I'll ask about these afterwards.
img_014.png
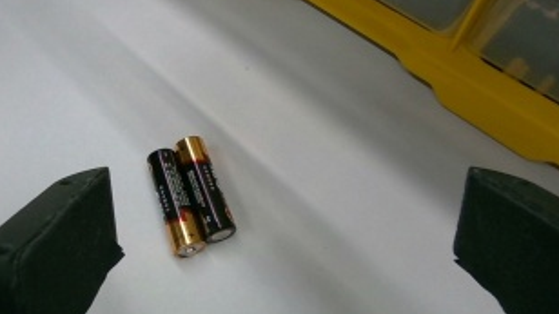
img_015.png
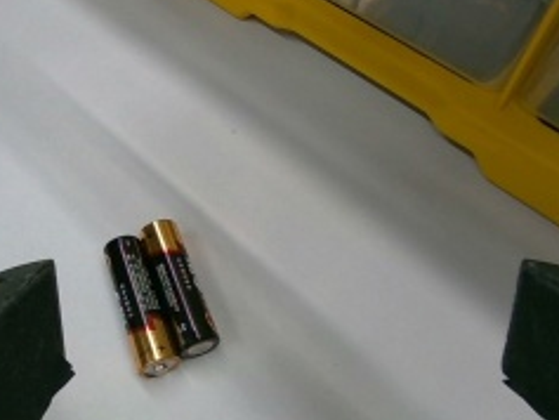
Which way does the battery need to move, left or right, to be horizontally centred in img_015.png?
right
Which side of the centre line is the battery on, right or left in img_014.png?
left
